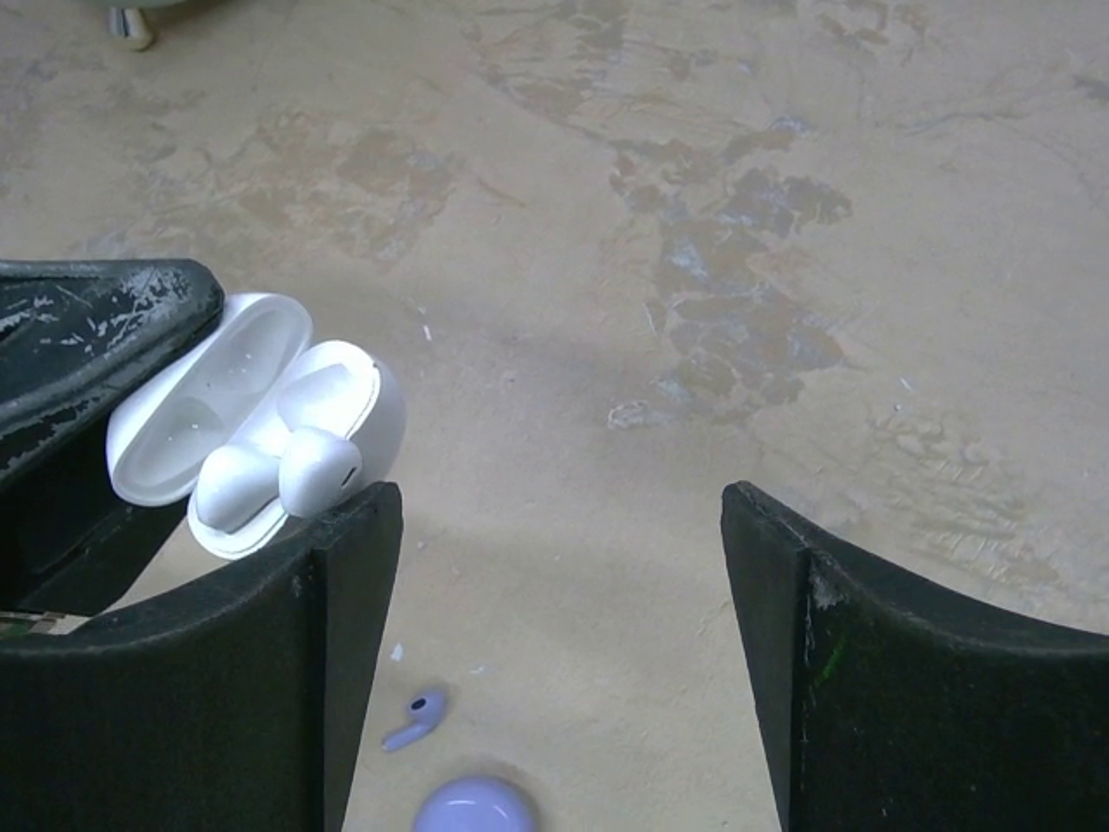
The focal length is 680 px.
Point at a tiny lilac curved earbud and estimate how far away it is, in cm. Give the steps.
Pixel: (428, 706)
Edge pixels: (386, 750), (444, 693)
Apparent span = √((444 − 386)² + (750 − 693)²) = 81 px
True span ≈ 3.4 cm
Distance = focal length × true span ÷ apparent span = 680 × 3.4 ÷ 81 = 28.5 cm
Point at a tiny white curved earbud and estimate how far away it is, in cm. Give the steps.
Pixel: (321, 463)
Edge pixels: (279, 472), (361, 472)
Apparent span = 361 − 279 = 82 px
True span ≈ 1.5 cm
Distance = focal length × true span ÷ apparent span = 680 × 1.5 ÷ 82 = 12.4 cm
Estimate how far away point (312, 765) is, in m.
0.098
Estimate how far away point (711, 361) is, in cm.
33.1
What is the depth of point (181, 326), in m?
0.117
